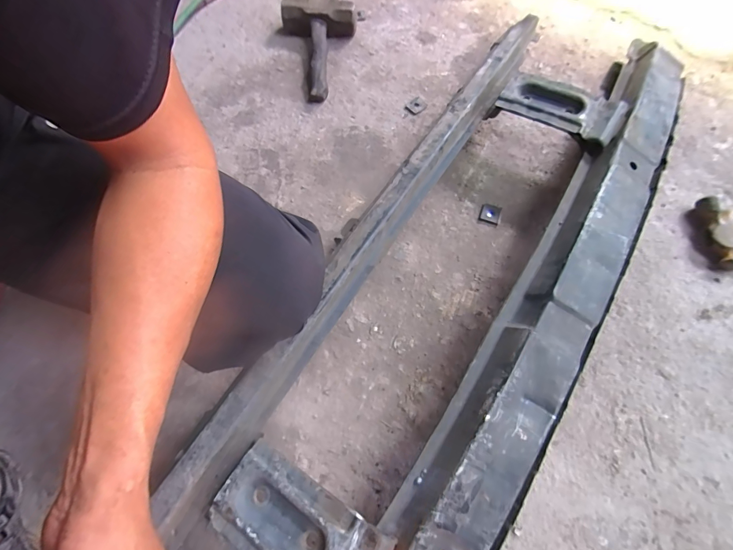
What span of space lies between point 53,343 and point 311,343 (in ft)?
1.418

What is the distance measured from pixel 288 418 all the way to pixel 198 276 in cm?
31.6

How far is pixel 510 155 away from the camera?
664 mm

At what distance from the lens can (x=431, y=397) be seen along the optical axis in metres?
0.511

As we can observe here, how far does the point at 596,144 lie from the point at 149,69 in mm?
586

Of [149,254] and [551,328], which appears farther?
[551,328]

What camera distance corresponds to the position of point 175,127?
24.1 centimetres

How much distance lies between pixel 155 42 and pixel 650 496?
69.2 centimetres

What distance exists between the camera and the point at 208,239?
0.264m

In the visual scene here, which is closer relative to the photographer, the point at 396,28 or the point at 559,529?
the point at 559,529

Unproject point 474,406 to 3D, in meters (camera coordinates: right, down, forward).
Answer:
(0.125, 0.151, 0.408)

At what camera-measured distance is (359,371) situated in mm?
530

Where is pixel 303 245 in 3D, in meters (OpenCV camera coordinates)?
(-0.063, -0.029, 0.353)

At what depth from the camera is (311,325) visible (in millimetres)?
465

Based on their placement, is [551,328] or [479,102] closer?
[551,328]

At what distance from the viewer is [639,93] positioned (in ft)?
1.857

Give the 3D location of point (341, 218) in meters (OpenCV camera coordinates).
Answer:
(-0.045, -0.100, 0.626)

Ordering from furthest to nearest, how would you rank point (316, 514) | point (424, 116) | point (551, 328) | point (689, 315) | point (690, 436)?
point (424, 116) > point (689, 315) > point (690, 436) > point (551, 328) > point (316, 514)

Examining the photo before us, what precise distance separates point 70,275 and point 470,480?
43.8 centimetres

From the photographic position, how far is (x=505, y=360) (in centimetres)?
41.8

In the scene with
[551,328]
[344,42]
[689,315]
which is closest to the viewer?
[551,328]

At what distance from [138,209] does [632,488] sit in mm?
633

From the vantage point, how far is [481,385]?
1.372 ft
